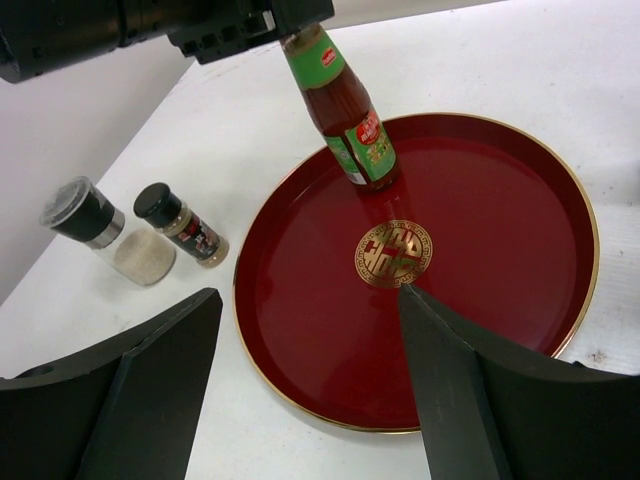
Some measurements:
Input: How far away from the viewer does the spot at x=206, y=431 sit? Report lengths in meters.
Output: Roughly 0.334 m
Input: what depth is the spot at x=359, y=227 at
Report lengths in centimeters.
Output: Roughly 38.1 cm
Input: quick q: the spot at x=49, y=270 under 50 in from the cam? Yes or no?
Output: Yes
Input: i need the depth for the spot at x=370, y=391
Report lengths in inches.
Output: Roughly 11.6 in
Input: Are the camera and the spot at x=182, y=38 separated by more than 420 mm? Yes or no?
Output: No
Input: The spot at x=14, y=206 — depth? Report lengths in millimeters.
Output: Roughly 632 mm
